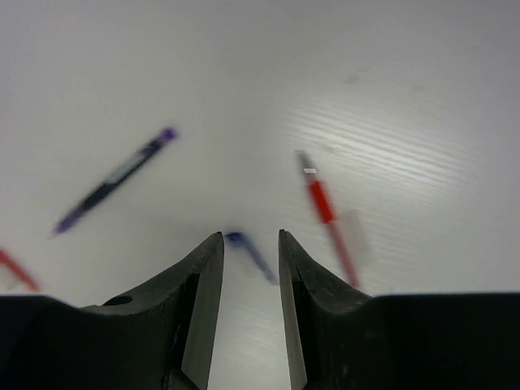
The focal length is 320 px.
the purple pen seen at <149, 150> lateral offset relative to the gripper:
left by 7.4 centimetres
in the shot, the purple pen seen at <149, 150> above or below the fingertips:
above
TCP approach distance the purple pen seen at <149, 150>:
9.1 centimetres
